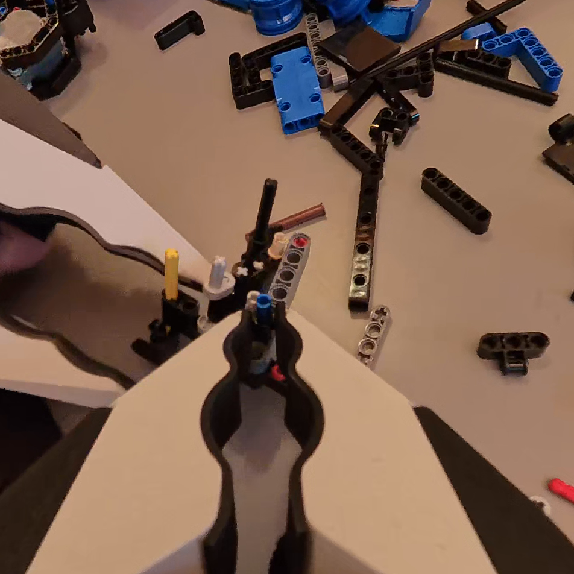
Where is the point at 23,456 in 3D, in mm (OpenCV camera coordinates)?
(-107, 69, 184)

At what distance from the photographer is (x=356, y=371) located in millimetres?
104

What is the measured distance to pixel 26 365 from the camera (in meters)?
0.16

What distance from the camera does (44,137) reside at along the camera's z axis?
165 mm

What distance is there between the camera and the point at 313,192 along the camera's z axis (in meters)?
0.25

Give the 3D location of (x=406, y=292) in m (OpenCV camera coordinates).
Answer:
(0.050, 0.004, 0.210)

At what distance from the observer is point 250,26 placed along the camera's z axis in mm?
334

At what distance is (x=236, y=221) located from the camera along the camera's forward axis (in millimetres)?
251

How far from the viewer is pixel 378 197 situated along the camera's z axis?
0.786ft

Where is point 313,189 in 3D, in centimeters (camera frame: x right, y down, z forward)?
(1.3, -4.5, 25.1)

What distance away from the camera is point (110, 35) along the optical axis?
367mm

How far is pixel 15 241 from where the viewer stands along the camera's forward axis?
196 mm
